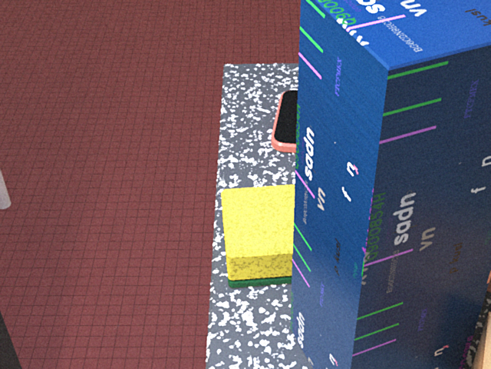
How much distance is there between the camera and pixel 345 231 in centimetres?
30.2

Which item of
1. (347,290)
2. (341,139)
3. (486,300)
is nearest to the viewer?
(341,139)

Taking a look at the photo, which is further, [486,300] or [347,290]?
[486,300]

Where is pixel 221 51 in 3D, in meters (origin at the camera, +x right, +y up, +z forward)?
(-0.063, 0.346, 1.899)

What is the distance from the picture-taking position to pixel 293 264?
38.0cm

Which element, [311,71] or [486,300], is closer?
[311,71]

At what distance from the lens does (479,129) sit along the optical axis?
0.269 metres

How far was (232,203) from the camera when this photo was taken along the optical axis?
456 millimetres

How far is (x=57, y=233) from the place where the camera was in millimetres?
1402

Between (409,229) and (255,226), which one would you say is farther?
(255,226)

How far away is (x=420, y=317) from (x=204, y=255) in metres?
1.028

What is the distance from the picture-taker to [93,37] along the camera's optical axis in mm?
1970

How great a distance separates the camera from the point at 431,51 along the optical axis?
0.241 metres

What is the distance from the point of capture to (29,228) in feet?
4.638

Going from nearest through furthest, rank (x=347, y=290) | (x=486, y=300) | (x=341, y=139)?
(x=341, y=139) → (x=347, y=290) → (x=486, y=300)

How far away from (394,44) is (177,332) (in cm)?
103.1

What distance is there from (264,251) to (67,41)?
65.49 inches

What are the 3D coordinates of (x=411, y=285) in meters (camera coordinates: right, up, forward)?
(0.072, -0.044, 0.317)

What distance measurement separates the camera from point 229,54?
188.9 cm

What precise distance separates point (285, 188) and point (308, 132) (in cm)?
15.6

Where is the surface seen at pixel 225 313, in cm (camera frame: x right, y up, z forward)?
(-1.2, -7.6, 42.8)

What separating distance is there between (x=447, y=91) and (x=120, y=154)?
1375 mm

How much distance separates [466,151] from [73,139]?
1.434 metres
